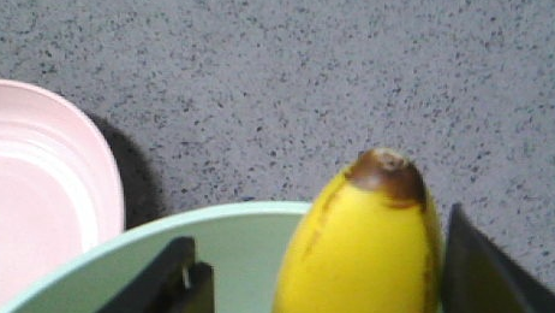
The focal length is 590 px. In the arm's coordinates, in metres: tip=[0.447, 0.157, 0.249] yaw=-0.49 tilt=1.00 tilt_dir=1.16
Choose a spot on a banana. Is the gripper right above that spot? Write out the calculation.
Banana: pixel (359, 275)
Where the gripper would land: (327, 277)
Error right in the image ≈ 0.007 m
Error up in the image ≈ 0.000 m
Image right, in the arm's axes = (cos(yaw), sin(yaw)) = (cos(-0.49), sin(-0.49)) = (0.882, -0.471)
Image up, in the arm's axes = (-sin(yaw), cos(yaw)) = (0.471, 0.882)
Move = error right × image right + error up × image up = 0.007 × (0.882, -0.471) + 0.000 × (0.471, 0.882) = (0.006, -0.003) m
Target = tip + move = (0.447, 0.157) + (0.006, -0.003) = (0.453, 0.154) m
Distance to move = √(0.006² + (-0.003)²) = 0.007 m
Lined up (within 0.02 m)? 0.007 < 0.02, so yes
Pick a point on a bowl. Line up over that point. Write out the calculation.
Bowl: pixel (242, 238)
Where the gripper would land: (327, 277)
Error right in the image ≈ -0.028 m
Error up in the image ≈ 0.028 m
Image right, in the arm's axes = (cos(yaw), sin(yaw)) = (cos(-0.49), sin(-0.49)) = (0.882, -0.471)
Image up, in the arm's axes = (-sin(yaw), cos(yaw)) = (0.471, 0.882)
Move = error right × image right + error up × image up = -0.028 × (0.882, -0.471) + 0.028 × (0.471, 0.882) = (-0.012, 0.038) m
Target = tip + move = (0.447, 0.157) + (-0.012, 0.038) = (0.435, 0.195) m
Distance to move = √((-0.012)² + 0.038²) = 0.040 m
Lined up before moving (within 0.02 m)? 0.040 ≥ 0.02, so no
